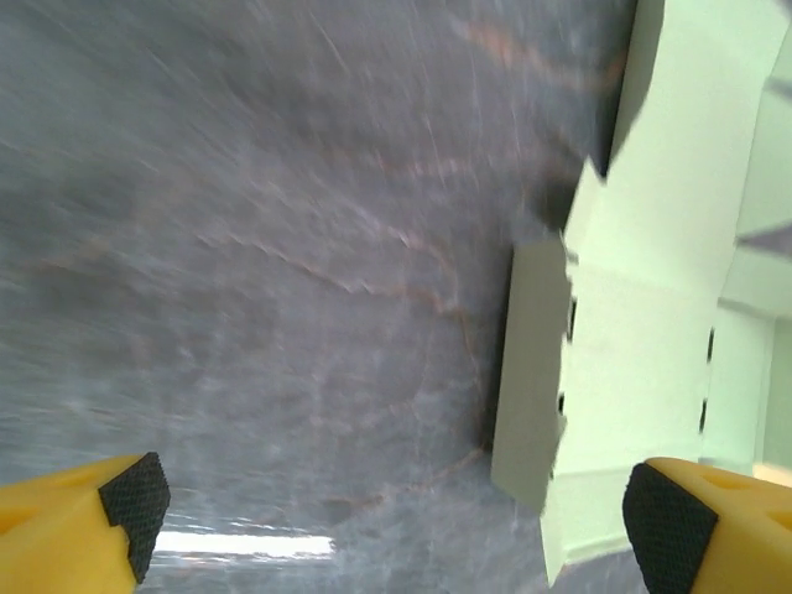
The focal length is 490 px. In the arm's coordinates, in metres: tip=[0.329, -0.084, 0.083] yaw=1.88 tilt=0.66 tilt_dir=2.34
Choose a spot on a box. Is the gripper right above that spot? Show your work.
Box: at (650, 321)
Going straight down, the gripper lands at: (262, 375)
Gap right in the image ≈ 0.222 m
Gap up in the image ≈ -0.013 m, after correcting for the viewing angle (in raw pixels, the point is above the landing spot)
Image right, in the arm's axes = (cos(yaw), sin(yaw)) = (cos(1.88), sin(1.88)) = (-0.304, 0.953)
Image up, in the arm's axes = (-sin(yaw), cos(yaw)) = (-0.953, -0.304)
Move = gap right × image right + gap up × image up = 0.222 × (-0.304, 0.953) + (-0.013) × (-0.953, -0.304) = (-0.055, 0.216) m
Goal = tip + move = (0.329, -0.084) + (-0.055, 0.216) = (0.274, 0.132) m
Length of the move = √((-0.055)² + 0.216²) = 0.223 m
Lined up (within 0.02 m)? 0.223 ≥ 0.02, so no
